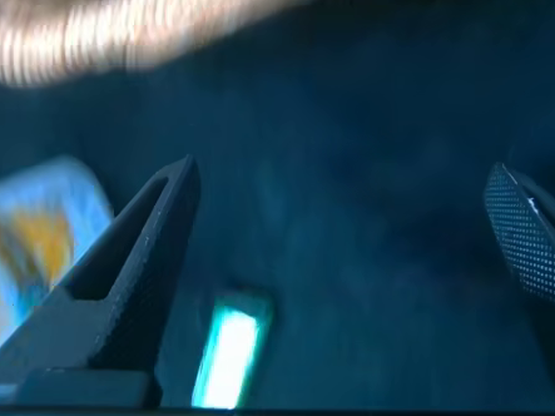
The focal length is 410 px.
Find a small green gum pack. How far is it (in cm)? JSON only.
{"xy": [227, 356], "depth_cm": 22.2}
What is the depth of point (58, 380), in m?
0.07
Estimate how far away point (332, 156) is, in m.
0.19
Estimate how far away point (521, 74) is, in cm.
16.3
